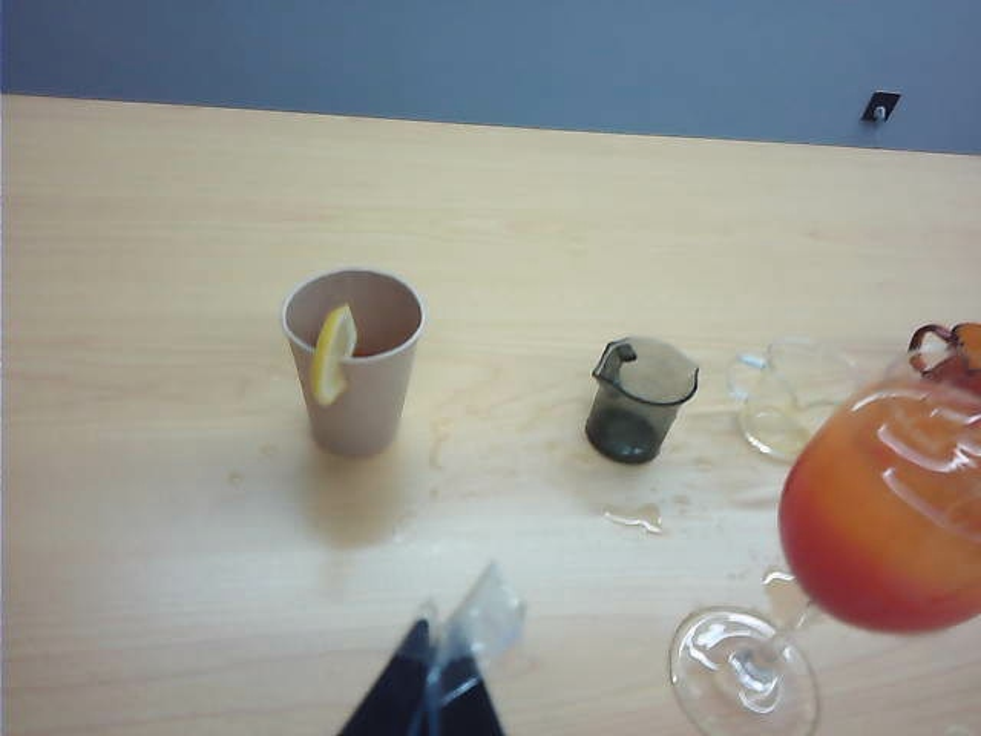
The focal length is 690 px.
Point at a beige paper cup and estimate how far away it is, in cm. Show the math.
Pixel: (359, 425)
Edges: (320, 444), (365, 269)
Size in pixels = √((365 − 320)² + (444 − 269)²) = 181 px
Physical size ≈ 10.5 cm
Depth = focal length × physical size / size in pixels = 690 × 10.5 / 181 = 40.0 cm
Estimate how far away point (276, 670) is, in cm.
32.2
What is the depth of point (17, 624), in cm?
31.8
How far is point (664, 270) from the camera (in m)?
0.606
